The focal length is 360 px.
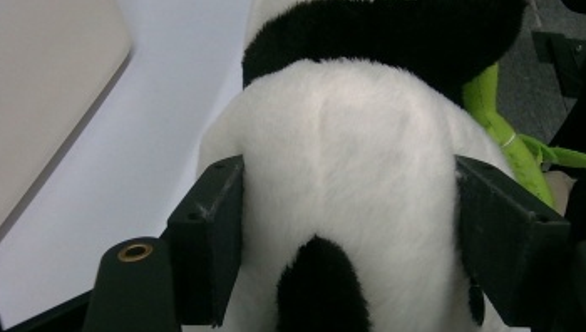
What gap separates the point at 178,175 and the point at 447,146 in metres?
0.192

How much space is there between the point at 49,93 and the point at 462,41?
0.241m

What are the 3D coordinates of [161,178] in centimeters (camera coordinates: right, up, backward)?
(-8.6, -0.8, -24.5)

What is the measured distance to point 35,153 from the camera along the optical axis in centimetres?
23.7

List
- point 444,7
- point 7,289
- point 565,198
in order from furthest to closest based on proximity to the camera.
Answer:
point 565,198 > point 7,289 > point 444,7

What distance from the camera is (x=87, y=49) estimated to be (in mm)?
260

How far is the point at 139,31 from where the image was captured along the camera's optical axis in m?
0.332

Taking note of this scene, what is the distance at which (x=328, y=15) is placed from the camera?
0.437 ft

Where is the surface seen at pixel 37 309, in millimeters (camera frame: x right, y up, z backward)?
(-136, -77, -204)

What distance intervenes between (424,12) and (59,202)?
0.239 metres

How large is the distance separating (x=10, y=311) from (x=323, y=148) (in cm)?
21.3

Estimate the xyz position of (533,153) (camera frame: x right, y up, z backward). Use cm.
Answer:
(11.2, 0.6, -16.1)

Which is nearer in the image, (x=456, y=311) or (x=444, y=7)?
(x=456, y=311)

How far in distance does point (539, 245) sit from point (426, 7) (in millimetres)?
101

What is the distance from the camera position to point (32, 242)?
0.227 meters

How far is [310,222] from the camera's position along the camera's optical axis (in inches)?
3.29

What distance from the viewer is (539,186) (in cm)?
14.6

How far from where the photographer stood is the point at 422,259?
0.081 meters

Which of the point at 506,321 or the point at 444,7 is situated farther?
the point at 444,7

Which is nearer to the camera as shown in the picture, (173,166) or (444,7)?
(444,7)

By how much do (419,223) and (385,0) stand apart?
92 millimetres

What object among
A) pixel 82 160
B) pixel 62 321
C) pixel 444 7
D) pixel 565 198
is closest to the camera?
pixel 62 321

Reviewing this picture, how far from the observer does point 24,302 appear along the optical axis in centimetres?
20.7
